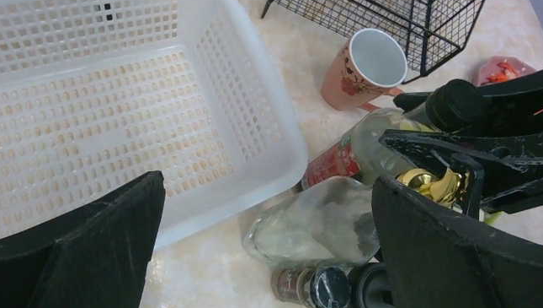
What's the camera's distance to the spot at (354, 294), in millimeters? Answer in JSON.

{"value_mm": 338}

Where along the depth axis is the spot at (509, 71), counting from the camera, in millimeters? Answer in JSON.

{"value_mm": 645}

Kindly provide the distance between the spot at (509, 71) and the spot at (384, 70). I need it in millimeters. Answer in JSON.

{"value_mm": 338}

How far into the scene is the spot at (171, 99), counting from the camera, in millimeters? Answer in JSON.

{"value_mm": 436}

